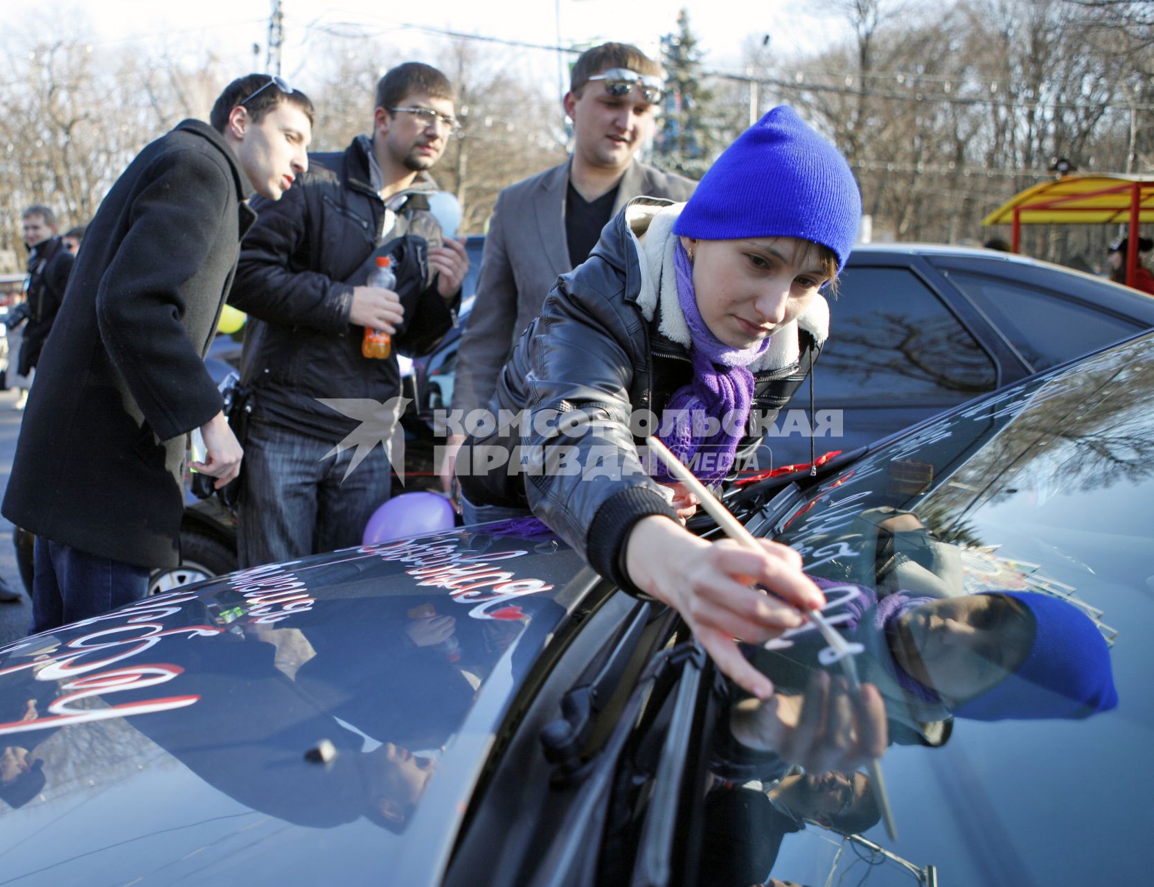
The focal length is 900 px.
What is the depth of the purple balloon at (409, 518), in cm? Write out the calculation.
Endpoints: (364, 528), (455, 511)
Actual size ≈ 26.6 cm
Apparent size = √((455 - 364)² + (528 - 511)²) = 93 px
Distance from the camera = focal length · actual size / apparent size = 900 · 26.6 / 93 = 257.4 cm
